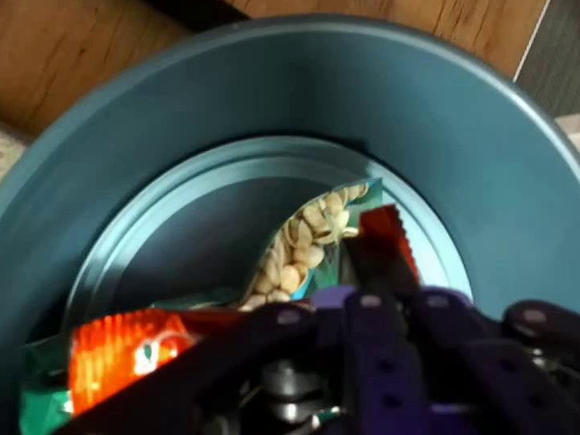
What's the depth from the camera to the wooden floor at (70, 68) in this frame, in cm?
109.2 centimetres.
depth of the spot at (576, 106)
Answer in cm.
144.5 centimetres.
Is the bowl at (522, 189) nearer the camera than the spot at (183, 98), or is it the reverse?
The spot at (183, 98).
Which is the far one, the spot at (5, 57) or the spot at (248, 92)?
The spot at (5, 57).
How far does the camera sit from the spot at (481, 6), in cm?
137.6 centimetres.
